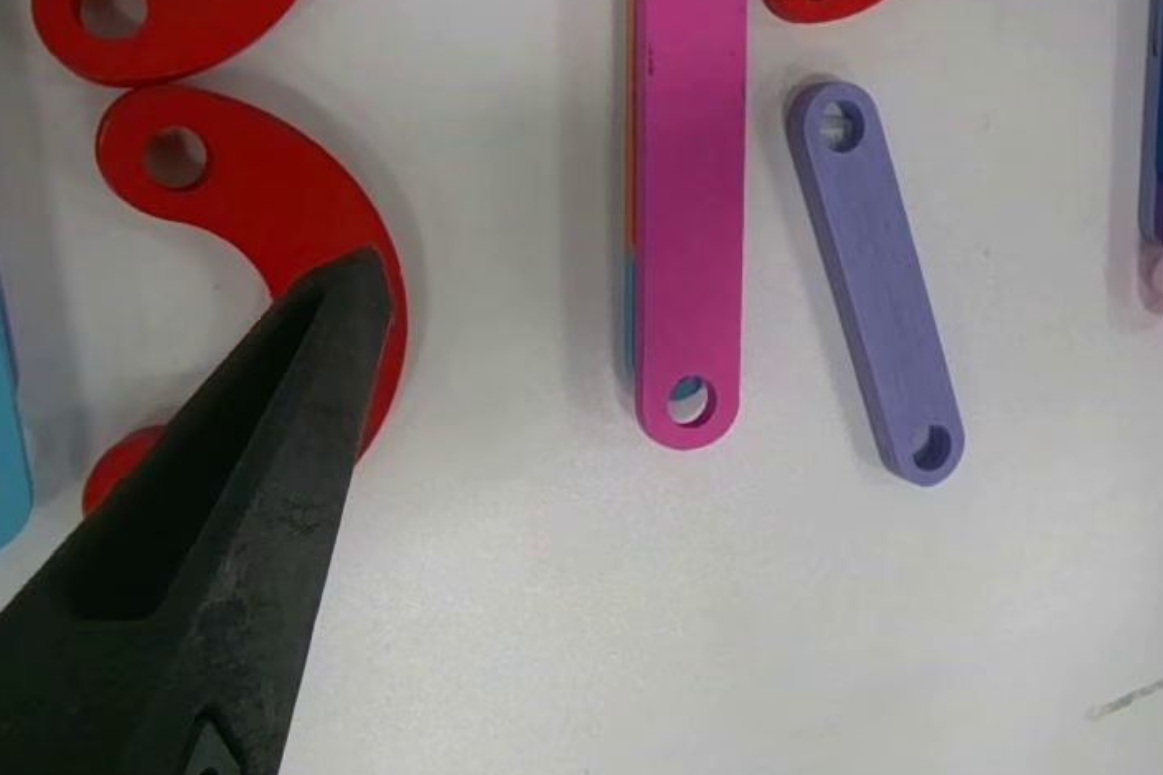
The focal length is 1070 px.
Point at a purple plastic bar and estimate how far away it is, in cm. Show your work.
Pixel: (842, 165)
Endpoints: (822, 85), (933, 484)
Apparent size = √((933 - 822)² + (484 - 85)²) = 414 px
Real size ≈ 8.6 cm
Distance = focal length · real size / apparent size = 1070 · 8.6 / 414 = 22.2 cm
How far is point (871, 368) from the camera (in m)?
0.216
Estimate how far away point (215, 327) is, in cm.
16.8
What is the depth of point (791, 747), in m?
0.229
